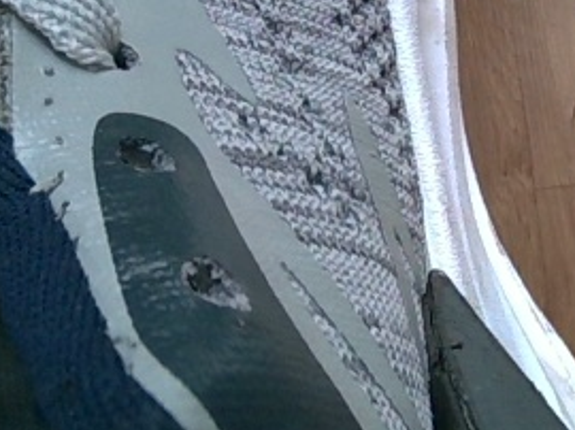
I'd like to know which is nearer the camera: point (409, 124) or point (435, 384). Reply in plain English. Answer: Between point (435, 384) and point (409, 124), the nearer to the camera turns out to be point (435, 384).
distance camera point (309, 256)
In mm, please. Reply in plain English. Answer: The depth of point (309, 256) is 76 mm.
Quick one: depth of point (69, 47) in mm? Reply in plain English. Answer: The range from the camera to point (69, 47) is 71 mm.
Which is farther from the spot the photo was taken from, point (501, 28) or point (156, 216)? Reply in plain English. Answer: Given point (501, 28) and point (156, 216), the farther one from the lens is point (501, 28).
